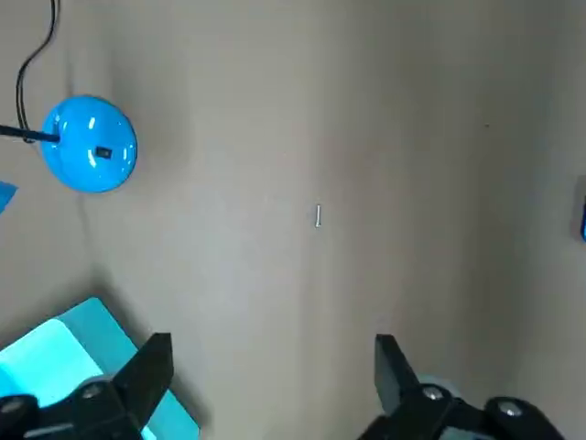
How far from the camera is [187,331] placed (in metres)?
0.593

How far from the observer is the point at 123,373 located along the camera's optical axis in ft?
0.360

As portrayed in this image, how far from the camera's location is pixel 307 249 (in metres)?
0.565

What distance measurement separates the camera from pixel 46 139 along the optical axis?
19.00 inches

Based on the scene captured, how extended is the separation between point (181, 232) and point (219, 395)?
0.294 meters

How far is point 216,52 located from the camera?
0.510 metres

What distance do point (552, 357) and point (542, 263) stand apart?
171 millimetres

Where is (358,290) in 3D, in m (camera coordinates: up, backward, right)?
(-0.105, -0.577, 0.104)

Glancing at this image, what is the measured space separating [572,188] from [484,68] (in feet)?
0.759

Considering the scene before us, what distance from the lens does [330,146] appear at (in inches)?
21.03

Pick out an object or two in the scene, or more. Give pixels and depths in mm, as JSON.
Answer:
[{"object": "long screw", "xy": [319, 214], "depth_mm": 554}]

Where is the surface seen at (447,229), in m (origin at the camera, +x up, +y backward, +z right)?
(-0.007, -0.557, 0.240)

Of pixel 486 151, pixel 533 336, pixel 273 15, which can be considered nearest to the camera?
pixel 273 15

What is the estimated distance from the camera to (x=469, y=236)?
0.559 m

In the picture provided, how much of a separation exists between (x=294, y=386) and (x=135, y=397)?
1.806ft

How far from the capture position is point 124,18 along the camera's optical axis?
1.646 ft

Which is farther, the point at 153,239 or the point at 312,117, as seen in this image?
the point at 153,239
